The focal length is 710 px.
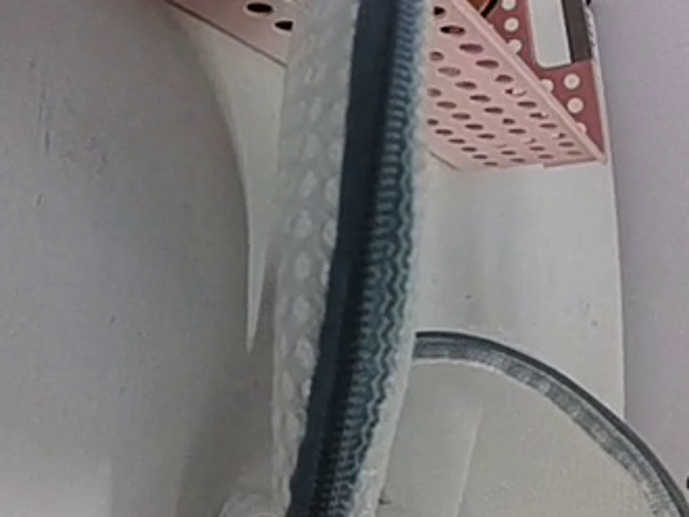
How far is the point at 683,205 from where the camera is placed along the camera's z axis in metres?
0.768

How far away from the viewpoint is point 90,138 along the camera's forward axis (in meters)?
0.185

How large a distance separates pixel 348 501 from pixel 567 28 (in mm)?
368

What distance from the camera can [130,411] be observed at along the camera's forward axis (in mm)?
188

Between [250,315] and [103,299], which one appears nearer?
[103,299]

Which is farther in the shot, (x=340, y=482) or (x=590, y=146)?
(x=590, y=146)

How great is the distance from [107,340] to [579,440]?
15.5cm

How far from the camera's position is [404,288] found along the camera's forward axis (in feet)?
0.222

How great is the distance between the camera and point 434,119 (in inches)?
12.25

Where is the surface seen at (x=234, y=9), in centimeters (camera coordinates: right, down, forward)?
(-3.5, -7.9, 21.6)

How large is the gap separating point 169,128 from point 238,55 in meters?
0.047

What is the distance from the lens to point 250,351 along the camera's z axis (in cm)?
23.2

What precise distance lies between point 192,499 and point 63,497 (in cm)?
4.7

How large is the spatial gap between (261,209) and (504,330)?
0.232 m

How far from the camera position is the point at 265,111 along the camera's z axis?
0.252 m

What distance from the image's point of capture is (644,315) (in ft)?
2.515

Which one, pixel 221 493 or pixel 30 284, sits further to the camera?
pixel 221 493

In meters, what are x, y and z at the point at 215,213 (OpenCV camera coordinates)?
(-0.041, -0.014, 0.225)

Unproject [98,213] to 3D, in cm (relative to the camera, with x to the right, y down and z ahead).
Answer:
(-6.7, -1.1, 18.6)

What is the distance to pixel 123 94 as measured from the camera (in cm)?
19.6

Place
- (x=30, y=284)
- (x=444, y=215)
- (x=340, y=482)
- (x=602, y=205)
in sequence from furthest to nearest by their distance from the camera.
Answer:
(x=602, y=205) > (x=444, y=215) > (x=30, y=284) > (x=340, y=482)

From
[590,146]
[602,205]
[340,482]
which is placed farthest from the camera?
[602,205]

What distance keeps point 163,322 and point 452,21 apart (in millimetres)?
130
